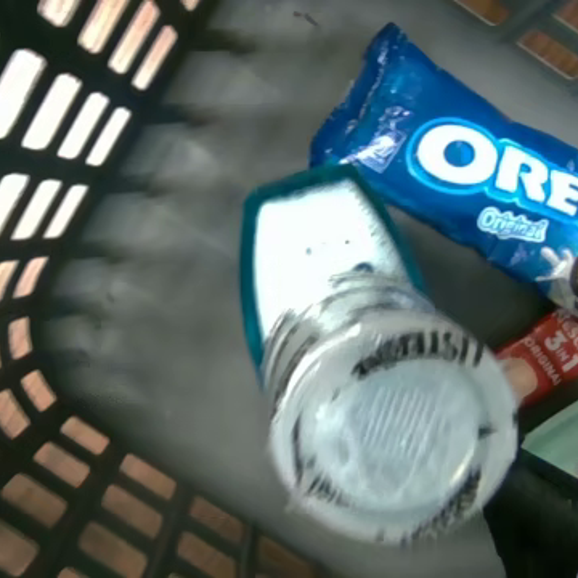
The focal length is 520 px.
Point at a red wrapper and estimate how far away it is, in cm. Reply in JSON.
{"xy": [562, 347], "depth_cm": 22.2}
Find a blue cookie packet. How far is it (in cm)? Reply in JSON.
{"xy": [562, 222], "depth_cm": 20.2}
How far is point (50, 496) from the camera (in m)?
0.19
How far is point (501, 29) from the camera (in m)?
0.19
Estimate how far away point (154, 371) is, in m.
0.25
